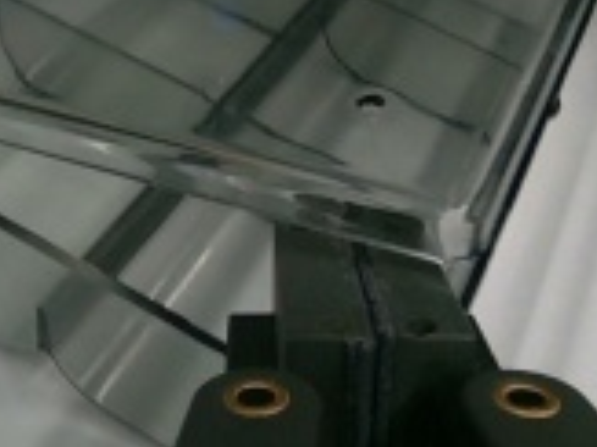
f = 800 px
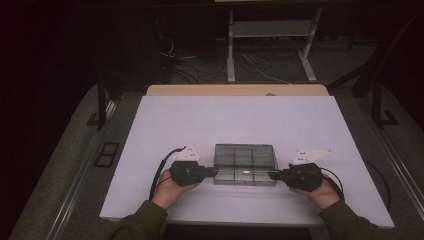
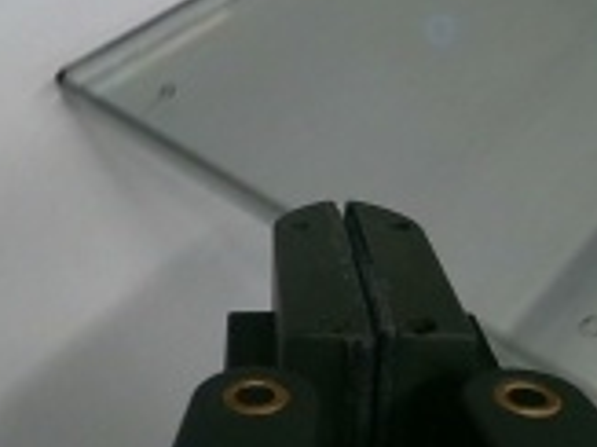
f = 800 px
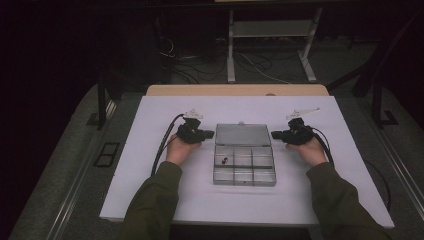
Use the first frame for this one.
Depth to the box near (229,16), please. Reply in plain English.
It's 23 cm away.
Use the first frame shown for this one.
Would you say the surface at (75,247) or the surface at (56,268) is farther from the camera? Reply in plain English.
The surface at (75,247), I'd say.
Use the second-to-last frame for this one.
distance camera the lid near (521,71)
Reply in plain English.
The depth is 19 cm.
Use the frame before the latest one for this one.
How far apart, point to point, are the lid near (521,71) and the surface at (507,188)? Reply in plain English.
It's about 4 cm.
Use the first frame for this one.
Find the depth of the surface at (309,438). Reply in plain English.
The surface at (309,438) sits about 7 cm away.
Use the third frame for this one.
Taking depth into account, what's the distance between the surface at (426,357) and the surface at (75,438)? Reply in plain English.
I'd say 7 cm.
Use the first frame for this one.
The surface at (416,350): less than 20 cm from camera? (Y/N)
Y
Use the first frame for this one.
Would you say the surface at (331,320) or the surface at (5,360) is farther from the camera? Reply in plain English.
The surface at (5,360) is further.
